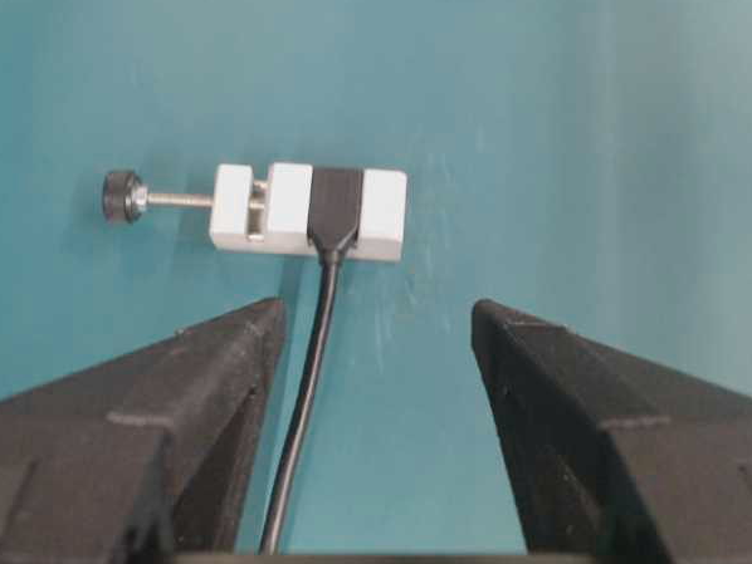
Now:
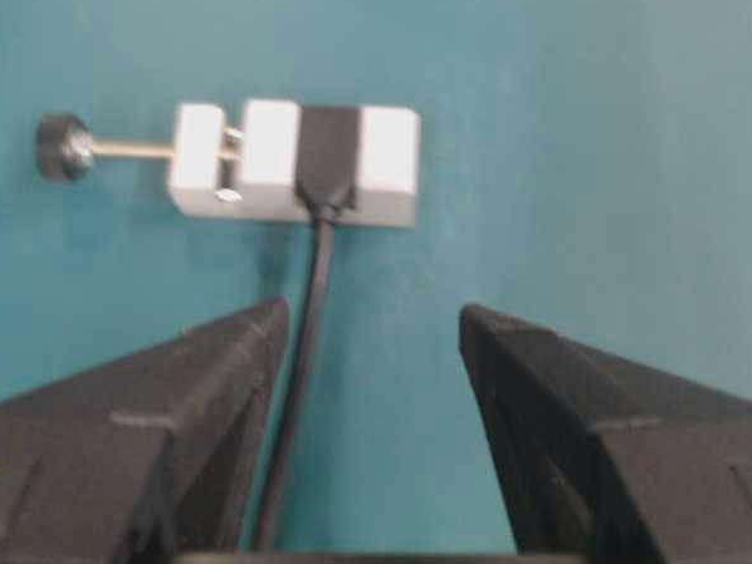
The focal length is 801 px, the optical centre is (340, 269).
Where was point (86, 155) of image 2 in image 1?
[142, 204]
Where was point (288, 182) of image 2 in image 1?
[304, 230]
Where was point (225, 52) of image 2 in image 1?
[252, 114]
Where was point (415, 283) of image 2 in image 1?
[403, 309]
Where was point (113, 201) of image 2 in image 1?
[162, 239]
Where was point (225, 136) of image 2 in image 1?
[254, 189]
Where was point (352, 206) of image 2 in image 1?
[354, 248]
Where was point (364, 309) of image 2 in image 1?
[362, 329]
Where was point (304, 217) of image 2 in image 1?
[316, 256]
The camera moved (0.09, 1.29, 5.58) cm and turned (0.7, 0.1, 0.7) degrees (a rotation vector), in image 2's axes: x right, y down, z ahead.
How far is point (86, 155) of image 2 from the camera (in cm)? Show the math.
In image 1: (142, 204)
Lens distortion: small
With the camera's turn undone = (142, 204) rotated by (-0.7, -0.1, -0.7) degrees = (140, 216)
Shift in y = 216 - 155 = 61 px
Pixels from centre = 216 - 269 = -53 px
Depth = (focal length · move down - pixels from centre · move ahead) / shift = (801 · 1.29 - (-53) · 5.58) / 61 = (1033.29 - (-295.74)) / 61 = 1329.03 / 61 = 21.8 cm
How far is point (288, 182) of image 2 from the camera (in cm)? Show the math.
In image 1: (304, 230)
Lens distortion: small
With the camera's turn undone = (304, 230) rotated by (-0.7, -0.1, -0.7) degrees = (302, 240)
Shift in y = 240 - 182 = 58 px
Pixels from centre = 240 - 269 = -29 px
Depth = (focal length · move down - pixels from centre · move ahead) / shift = (801 · 1.29 - (-29) · 5.58) / 58 = (1033.29 - (-161.82)) / 58 = 1195.11 / 58 = 20.6 cm
